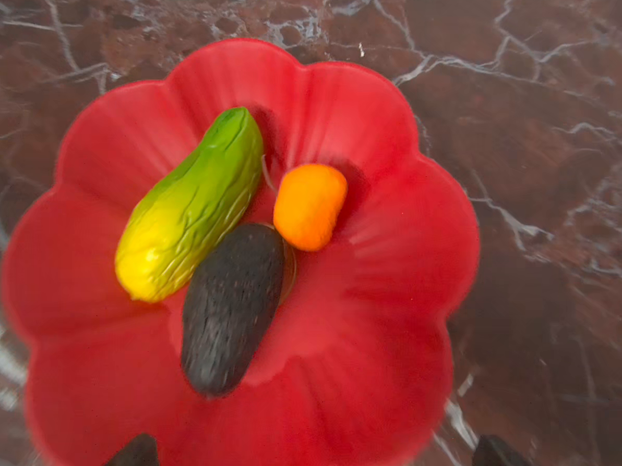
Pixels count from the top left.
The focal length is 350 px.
The answer for where the dark avocado is vertically in the image relative to the scalloped red fruit bowl at x=333, y=408 is up.
For the small orange at x=312, y=186 versus the scalloped red fruit bowl at x=333, y=408 in the camera frame, the vertical direction is up.
To avoid the scalloped red fruit bowl at x=333, y=408, the gripper should sidestep left.
To place the dark avocado at the scalloped red fruit bowl at x=333, y=408, the robot would have to move it horizontally to the right in the image.
